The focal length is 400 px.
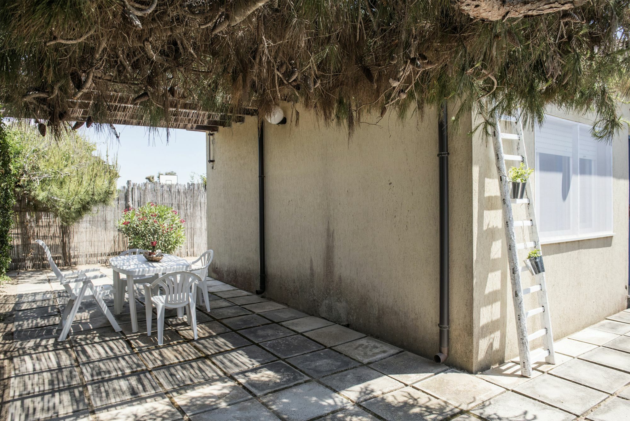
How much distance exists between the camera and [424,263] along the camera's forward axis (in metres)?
3.90

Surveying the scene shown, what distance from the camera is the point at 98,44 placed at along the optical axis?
1.87 meters

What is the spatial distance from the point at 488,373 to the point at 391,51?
287cm

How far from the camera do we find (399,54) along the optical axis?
2055 mm

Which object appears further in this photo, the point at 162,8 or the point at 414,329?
the point at 414,329

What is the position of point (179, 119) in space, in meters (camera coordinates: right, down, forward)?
(-1.29, -0.86, 3.78)

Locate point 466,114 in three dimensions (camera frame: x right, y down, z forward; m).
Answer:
(1.34, -0.84, 3.51)

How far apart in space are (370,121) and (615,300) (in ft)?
13.9

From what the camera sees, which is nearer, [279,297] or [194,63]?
[194,63]

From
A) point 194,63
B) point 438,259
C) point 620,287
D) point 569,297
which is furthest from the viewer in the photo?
point 620,287

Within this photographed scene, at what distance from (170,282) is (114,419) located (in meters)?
1.79

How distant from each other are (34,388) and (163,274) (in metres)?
2.01

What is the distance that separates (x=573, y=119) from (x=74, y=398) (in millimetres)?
5681

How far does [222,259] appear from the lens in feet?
25.8

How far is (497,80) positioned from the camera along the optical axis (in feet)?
7.60

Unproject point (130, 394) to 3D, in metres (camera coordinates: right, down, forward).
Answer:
(-1.44, 1.43, 3.09)

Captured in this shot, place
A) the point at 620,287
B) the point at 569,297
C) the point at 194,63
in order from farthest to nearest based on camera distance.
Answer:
the point at 620,287 → the point at 569,297 → the point at 194,63

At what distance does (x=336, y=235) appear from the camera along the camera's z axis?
16.4 ft

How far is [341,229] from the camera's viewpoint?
4.94 m

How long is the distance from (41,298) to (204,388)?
15.1 feet

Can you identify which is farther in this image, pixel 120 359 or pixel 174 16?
pixel 120 359

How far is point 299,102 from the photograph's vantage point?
3.27 metres

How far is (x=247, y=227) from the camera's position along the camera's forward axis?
22.8ft
